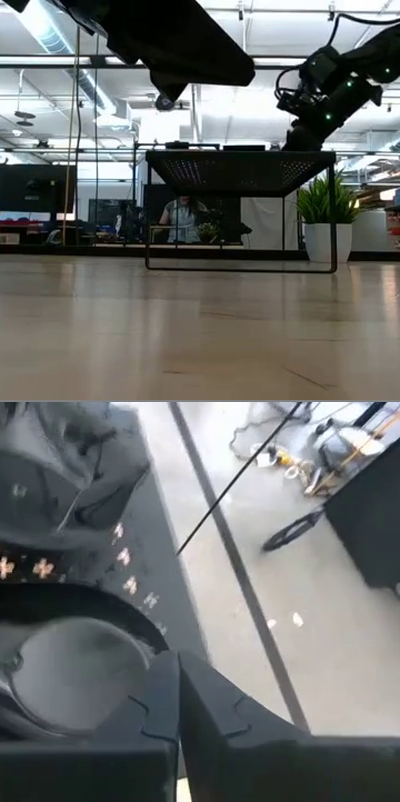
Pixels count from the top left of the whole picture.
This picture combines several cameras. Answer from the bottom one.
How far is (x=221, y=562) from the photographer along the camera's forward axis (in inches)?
65.04

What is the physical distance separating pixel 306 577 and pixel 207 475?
2.373 ft

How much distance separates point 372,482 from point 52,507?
221.7 cm

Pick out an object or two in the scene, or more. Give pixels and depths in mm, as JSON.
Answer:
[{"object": "teardrop plate", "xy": [69, 668], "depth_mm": 126}]

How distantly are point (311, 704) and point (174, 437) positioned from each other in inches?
58.27

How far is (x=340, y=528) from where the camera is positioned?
220.1 cm

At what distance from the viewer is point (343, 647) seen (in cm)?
178.8

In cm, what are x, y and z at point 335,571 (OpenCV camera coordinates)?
(71.3, -16.3, 206.2)

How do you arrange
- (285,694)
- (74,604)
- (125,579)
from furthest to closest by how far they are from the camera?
(285,694) > (125,579) > (74,604)

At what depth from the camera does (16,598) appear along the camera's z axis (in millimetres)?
133

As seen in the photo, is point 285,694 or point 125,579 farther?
point 285,694

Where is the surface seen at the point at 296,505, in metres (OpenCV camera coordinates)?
(0.539, -0.553, 2.186)

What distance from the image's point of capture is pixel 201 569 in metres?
1.569

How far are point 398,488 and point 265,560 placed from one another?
77.6cm

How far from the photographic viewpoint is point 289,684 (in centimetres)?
150.9

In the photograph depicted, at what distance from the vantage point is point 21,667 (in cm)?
11.8

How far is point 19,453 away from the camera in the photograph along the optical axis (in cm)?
13.0

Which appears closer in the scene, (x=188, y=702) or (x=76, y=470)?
(x=188, y=702)
